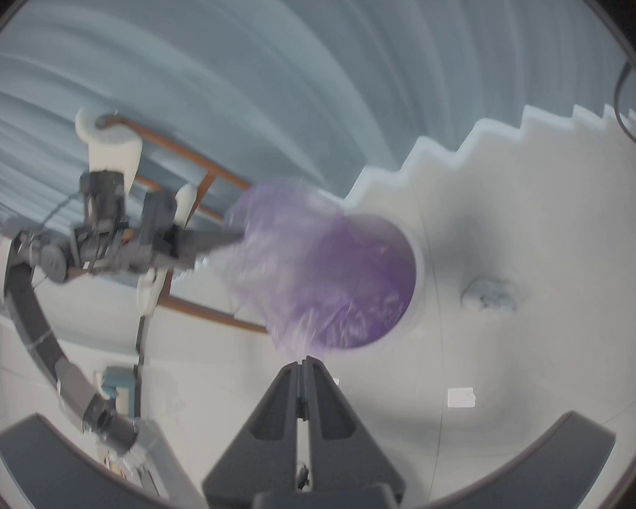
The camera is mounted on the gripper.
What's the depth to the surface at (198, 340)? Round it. Depth: 90 cm.
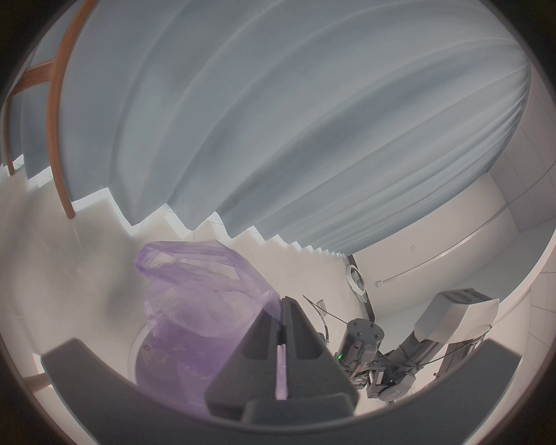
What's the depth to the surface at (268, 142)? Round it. Depth: 25 cm.
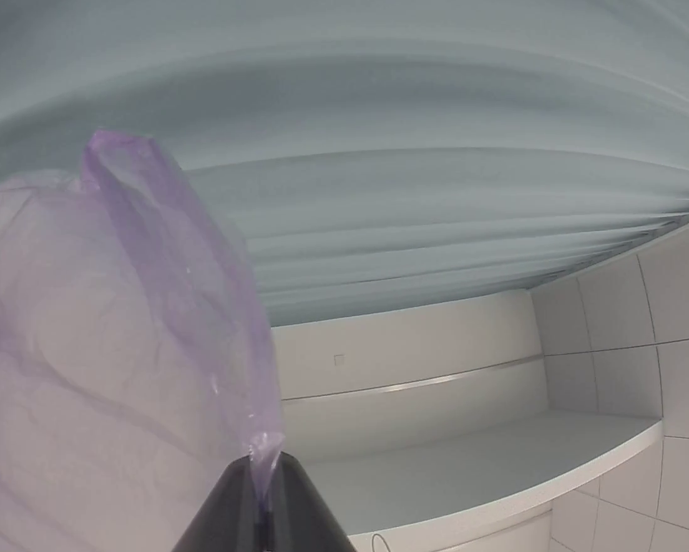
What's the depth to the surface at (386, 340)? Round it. Depth: 241 cm.
